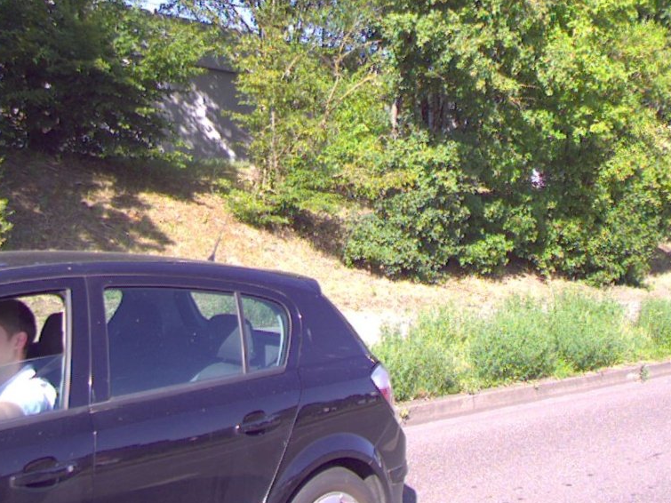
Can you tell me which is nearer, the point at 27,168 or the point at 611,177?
the point at 27,168

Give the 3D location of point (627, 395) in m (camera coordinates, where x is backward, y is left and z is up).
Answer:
(-9.21, -2.92, -1.39)

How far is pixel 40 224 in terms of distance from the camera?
1265cm

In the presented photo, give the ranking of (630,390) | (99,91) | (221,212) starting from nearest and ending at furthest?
(630,390)
(99,91)
(221,212)

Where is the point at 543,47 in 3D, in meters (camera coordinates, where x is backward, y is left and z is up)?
(-14.61, -3.35, 3.20)

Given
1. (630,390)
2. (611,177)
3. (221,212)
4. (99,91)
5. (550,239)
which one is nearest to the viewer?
(630,390)

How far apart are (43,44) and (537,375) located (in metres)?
10.6

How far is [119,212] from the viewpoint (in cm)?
1401

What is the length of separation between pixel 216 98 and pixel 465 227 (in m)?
28.3

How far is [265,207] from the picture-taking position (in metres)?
15.6

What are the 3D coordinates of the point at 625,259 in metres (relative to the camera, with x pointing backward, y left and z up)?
(-19.68, -6.20, -0.14)

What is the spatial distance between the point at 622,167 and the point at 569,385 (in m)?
9.78

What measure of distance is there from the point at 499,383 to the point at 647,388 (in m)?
1.92

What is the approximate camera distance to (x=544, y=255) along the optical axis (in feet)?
60.7

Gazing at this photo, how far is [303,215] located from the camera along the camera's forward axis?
663 inches

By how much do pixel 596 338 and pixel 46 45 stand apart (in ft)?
29.0

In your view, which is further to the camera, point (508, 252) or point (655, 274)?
point (655, 274)

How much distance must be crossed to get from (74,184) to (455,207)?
6.60 metres

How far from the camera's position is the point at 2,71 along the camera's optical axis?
49.2 ft

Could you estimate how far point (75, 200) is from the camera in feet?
45.1

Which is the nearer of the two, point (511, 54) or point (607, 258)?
point (511, 54)

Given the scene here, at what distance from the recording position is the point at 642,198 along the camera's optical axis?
1936cm

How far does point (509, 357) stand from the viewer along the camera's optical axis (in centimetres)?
861
